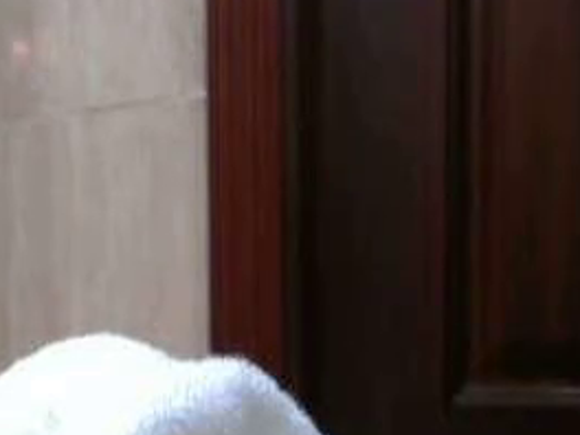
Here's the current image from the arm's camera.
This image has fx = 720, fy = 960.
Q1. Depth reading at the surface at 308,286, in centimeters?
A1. approximately 66.4cm

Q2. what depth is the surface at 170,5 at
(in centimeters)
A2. approximately 66.0cm

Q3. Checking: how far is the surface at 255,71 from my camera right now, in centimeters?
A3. approximately 61.4cm

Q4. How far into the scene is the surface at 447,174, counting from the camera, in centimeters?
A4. approximately 70.2cm

